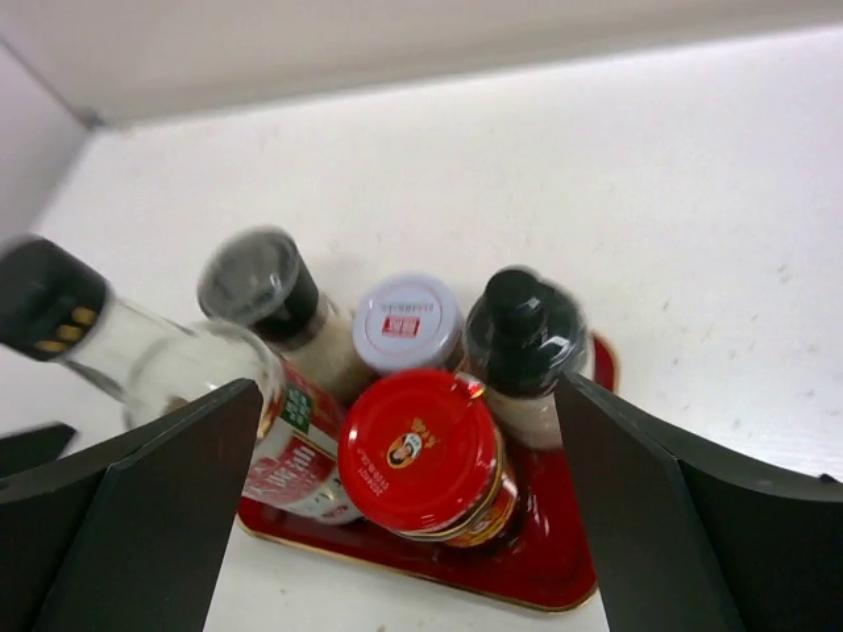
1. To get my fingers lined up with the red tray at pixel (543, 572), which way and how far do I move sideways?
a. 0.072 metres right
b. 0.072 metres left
a.
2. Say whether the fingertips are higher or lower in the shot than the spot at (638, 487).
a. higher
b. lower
a.
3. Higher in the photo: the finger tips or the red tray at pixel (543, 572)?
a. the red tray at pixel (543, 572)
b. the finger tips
b.
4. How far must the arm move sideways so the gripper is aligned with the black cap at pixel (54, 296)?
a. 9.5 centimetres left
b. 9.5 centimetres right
a.
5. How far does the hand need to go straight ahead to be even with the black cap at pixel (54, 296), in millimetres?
14 millimetres
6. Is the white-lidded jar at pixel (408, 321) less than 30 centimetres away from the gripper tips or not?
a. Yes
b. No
a.
